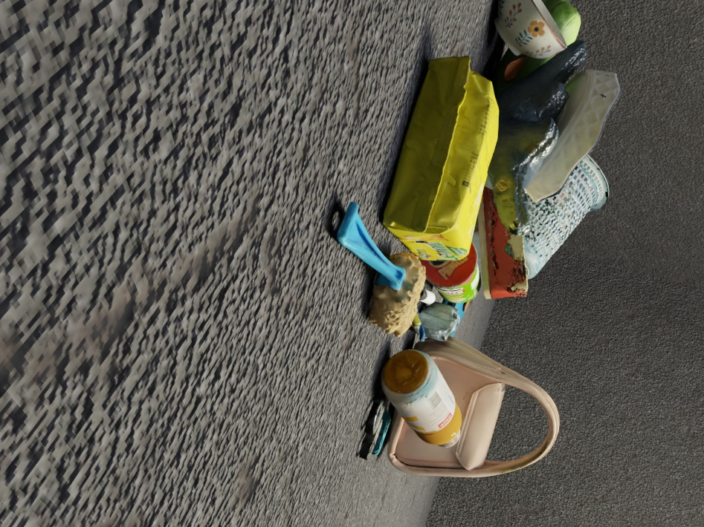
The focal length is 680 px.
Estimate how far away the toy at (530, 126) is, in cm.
89.0
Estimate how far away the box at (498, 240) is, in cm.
100.2
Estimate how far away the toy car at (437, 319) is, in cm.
95.8
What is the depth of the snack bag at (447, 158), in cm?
68.1
